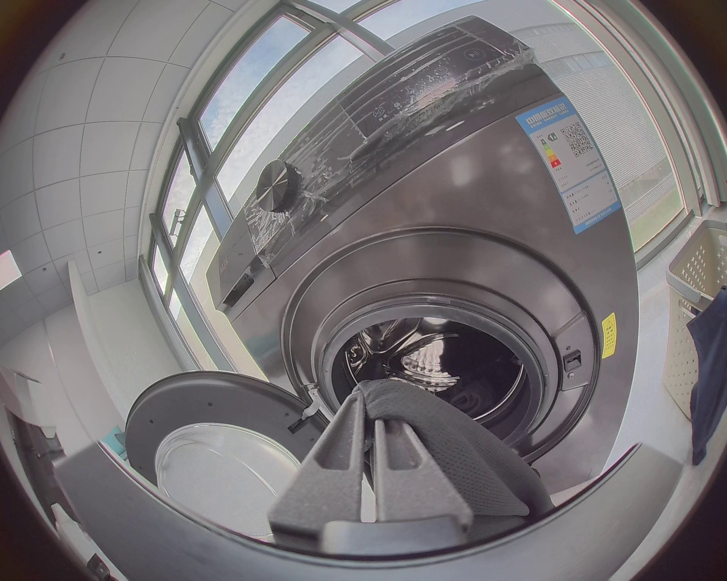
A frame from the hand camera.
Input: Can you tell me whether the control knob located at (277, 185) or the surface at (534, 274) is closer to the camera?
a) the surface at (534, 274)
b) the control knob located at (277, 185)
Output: a)
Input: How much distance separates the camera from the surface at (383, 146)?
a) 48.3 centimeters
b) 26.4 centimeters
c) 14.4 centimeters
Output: c)
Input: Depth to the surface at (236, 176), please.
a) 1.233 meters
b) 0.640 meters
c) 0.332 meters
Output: a)
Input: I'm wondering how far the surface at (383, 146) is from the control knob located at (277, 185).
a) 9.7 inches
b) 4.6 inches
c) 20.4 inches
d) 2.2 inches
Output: b)
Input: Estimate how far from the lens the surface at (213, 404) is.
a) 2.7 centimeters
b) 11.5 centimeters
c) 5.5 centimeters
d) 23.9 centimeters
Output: d)
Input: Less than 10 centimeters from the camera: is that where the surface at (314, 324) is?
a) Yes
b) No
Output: b)
